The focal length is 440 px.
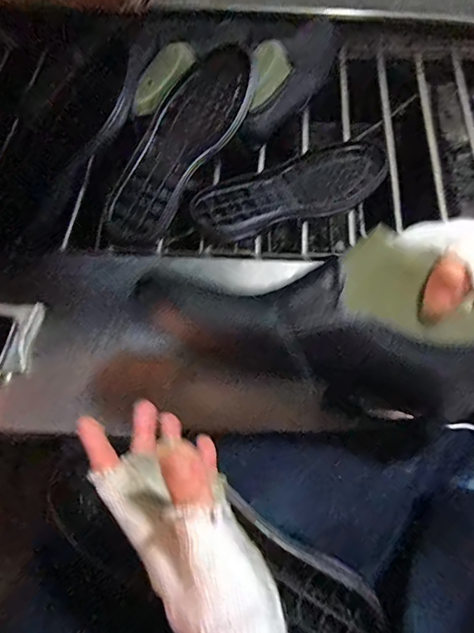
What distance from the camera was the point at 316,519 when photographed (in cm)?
38.8

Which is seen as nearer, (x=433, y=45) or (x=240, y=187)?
(x=240, y=187)

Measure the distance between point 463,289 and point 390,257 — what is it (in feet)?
0.176

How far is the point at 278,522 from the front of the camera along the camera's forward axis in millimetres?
385

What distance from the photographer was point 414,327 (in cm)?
32.3

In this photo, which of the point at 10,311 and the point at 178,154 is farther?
the point at 178,154

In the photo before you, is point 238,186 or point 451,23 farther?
point 451,23

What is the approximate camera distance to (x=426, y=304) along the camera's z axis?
0.321 meters

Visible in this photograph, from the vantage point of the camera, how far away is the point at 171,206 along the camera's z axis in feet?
1.941

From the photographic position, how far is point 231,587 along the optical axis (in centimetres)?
23.3

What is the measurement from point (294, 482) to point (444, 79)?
730 mm

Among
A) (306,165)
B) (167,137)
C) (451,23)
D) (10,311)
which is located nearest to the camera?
(10,311)

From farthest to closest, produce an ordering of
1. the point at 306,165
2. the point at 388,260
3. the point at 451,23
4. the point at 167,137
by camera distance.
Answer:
the point at 451,23, the point at 306,165, the point at 167,137, the point at 388,260

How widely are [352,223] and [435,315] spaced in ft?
1.044

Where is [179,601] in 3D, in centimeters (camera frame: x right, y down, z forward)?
(-3.1, 15.6, 24.1)

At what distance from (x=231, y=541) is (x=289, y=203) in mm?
461

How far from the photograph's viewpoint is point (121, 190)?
1.949 ft

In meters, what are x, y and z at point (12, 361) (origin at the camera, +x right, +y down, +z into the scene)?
(-0.242, 0.048, 0.476)

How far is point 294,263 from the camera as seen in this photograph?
0.550 meters

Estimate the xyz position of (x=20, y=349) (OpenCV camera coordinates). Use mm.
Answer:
(-235, 36, 479)

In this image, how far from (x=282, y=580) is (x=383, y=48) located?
0.791 m

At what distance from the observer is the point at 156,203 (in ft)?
1.942

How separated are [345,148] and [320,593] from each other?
560 millimetres
